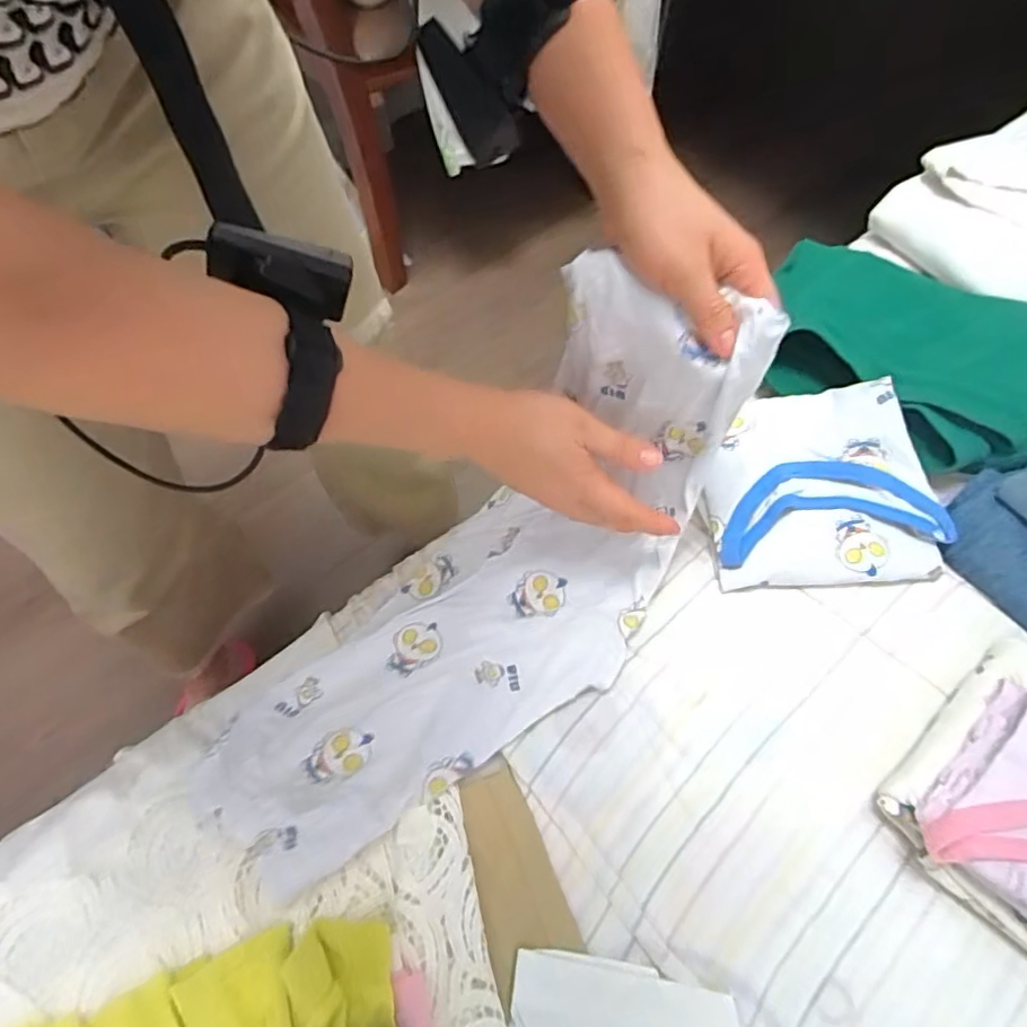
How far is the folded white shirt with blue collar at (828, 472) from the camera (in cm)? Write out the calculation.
Endpoints: (700, 513), (948, 513)
Actual span ≈ 18.7 cm
Span in pixels = 948 − 700 = 248 px
Focal length ≈ 660 px
Distance = focal length × actual span / span in pixels = 660 × 18.7 / 248 = 49.8 cm
